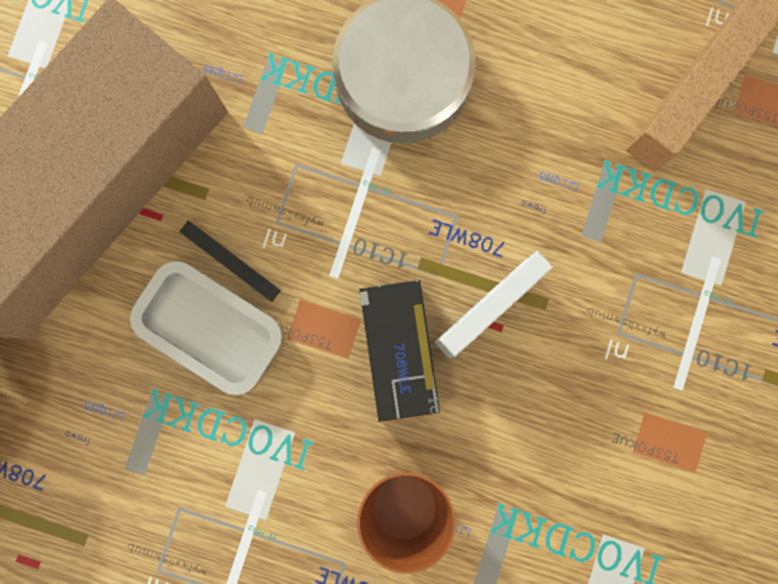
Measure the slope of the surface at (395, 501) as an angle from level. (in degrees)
0 degrees
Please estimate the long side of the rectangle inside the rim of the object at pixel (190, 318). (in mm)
73 millimeters
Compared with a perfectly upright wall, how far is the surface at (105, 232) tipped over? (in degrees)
0 degrees
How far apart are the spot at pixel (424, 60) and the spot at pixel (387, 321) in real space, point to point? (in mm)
155 millimeters
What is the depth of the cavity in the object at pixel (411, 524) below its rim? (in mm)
51 millimeters
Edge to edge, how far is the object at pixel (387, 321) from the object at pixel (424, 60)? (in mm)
87 millimeters
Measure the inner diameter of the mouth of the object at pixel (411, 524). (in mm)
50 millimeters
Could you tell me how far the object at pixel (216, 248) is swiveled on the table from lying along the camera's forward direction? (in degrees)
54 degrees
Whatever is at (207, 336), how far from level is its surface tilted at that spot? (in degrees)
0 degrees
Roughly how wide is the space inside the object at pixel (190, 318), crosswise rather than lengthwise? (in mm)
38 millimeters
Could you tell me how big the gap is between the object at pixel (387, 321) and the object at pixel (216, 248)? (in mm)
49 millimeters
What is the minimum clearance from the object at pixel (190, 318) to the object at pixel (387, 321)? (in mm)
50 millimeters
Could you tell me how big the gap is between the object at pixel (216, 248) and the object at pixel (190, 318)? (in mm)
8 millimeters
